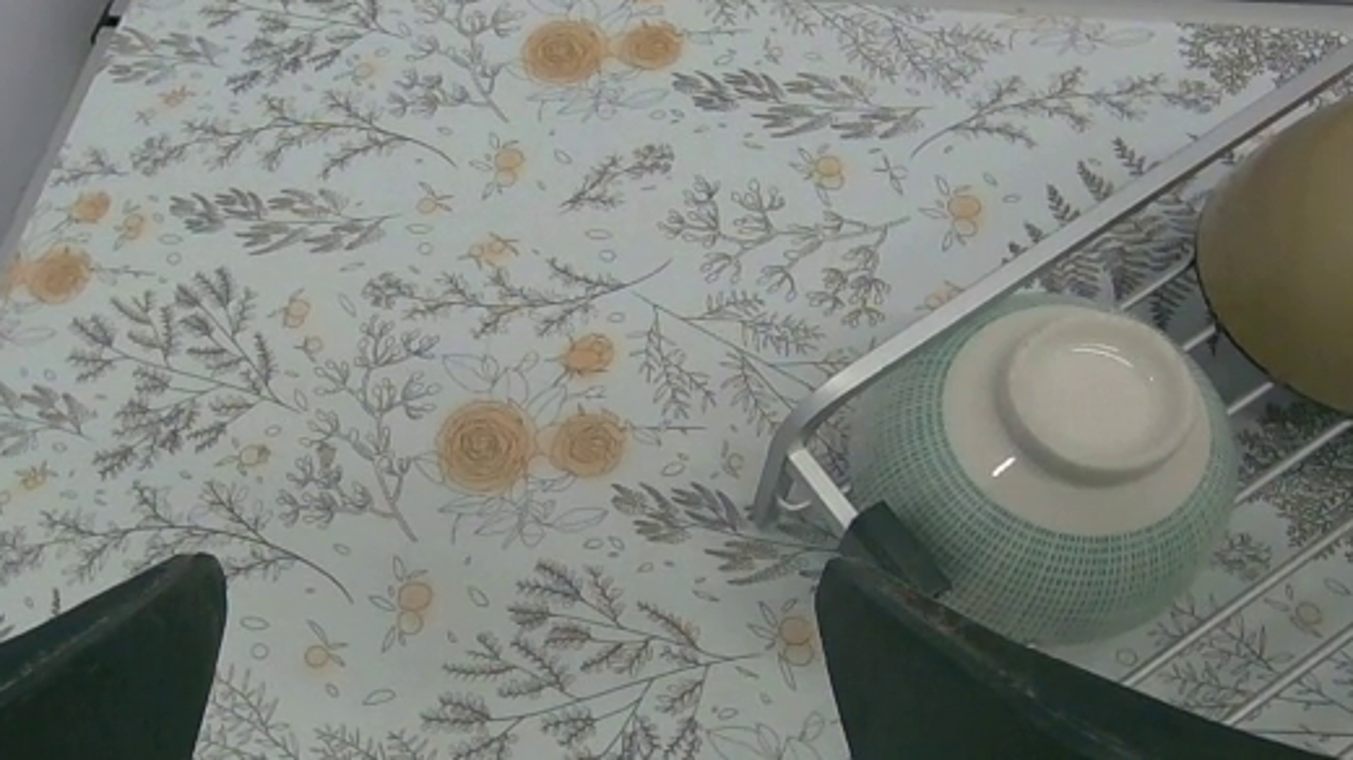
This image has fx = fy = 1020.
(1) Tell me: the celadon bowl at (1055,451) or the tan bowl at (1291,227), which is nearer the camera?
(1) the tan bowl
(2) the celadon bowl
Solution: 2
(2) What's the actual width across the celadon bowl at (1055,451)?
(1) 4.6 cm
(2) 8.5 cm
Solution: 2
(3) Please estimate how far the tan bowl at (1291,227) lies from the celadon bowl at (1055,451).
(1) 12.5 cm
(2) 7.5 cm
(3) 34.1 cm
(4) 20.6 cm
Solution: 1
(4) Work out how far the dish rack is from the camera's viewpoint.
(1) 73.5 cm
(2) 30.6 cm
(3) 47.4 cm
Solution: 2
